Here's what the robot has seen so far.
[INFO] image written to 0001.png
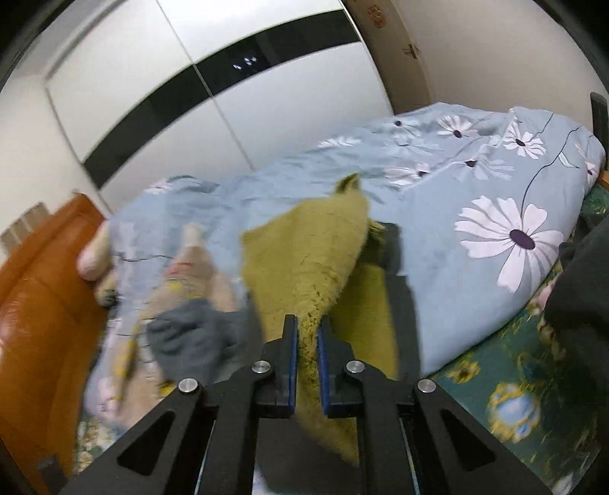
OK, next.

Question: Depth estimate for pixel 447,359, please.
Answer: about 22.5cm

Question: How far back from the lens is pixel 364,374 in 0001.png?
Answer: about 7.4cm

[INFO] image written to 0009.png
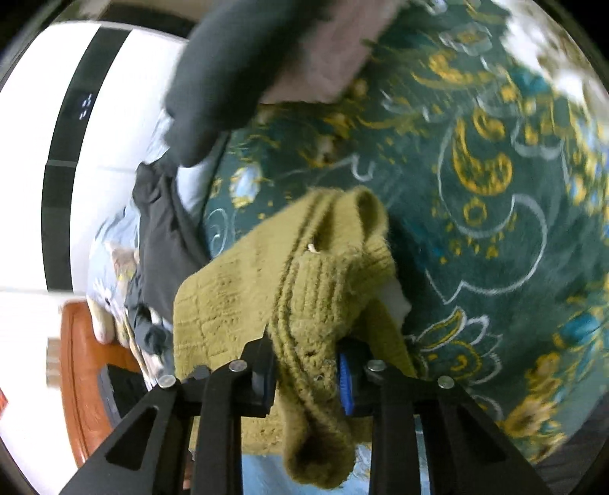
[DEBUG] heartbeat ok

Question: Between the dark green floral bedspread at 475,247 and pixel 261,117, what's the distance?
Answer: about 32.3cm

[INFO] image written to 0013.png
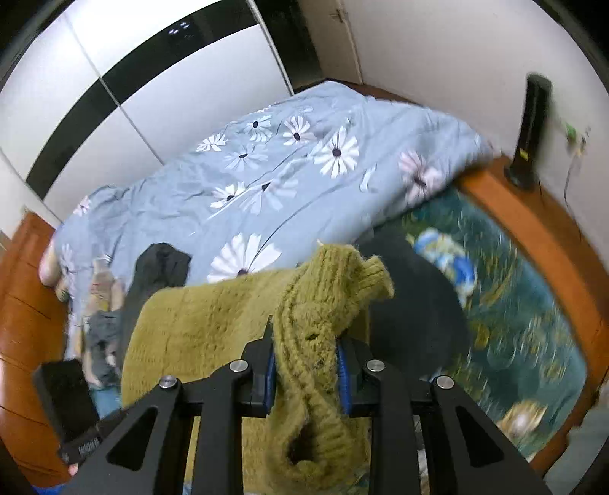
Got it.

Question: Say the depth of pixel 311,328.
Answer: about 9.6cm

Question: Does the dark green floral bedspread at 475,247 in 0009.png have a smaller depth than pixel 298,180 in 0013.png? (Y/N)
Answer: Y

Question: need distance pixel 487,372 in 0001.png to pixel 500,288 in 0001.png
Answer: about 10.9cm

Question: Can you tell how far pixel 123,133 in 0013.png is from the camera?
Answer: about 97.6cm

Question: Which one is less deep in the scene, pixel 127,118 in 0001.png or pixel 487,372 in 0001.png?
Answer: pixel 487,372 in 0001.png

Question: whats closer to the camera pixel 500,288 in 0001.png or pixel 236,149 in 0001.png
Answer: pixel 500,288 in 0001.png

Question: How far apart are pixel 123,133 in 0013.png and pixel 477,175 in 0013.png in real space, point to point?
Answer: about 178.8cm

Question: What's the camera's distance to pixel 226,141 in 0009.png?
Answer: about 36.4cm

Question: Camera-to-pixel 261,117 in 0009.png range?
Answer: about 29.8cm

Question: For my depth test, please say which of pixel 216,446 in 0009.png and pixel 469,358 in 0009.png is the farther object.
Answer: pixel 469,358 in 0009.png

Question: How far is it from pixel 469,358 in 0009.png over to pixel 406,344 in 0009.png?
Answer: about 5.0cm

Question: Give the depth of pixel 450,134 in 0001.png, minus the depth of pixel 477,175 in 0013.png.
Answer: 10.0cm

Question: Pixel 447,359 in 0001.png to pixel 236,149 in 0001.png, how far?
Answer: about 137.8cm

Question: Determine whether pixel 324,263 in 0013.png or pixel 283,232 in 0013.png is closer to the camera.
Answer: pixel 324,263 in 0013.png

